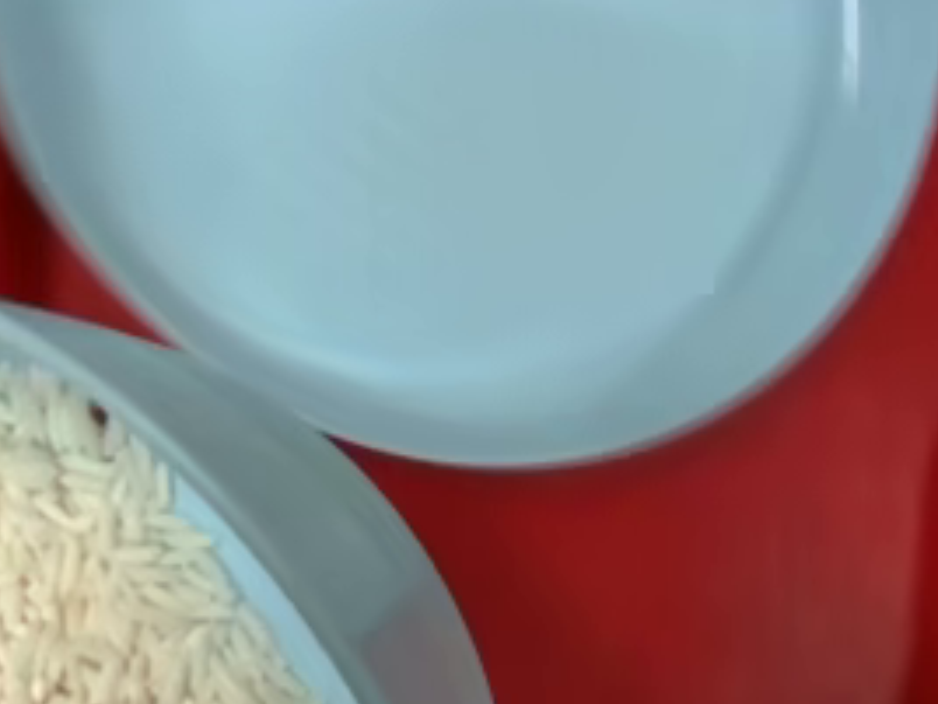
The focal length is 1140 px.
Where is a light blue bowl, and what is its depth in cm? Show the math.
Position in the image: (470, 110)
Endpoints: (22, 155), (922, 155)
Size in the image = 922 - 22 = 900 px
Real size ≈ 17.5 cm
Depth = focal length × real size / size in the image = 1140 × 17.5 / 900 = 22.2 cm
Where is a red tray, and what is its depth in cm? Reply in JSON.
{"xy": [719, 586], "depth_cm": 24.7}
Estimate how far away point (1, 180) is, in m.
0.202
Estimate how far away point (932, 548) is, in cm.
26.1
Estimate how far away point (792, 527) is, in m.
0.252
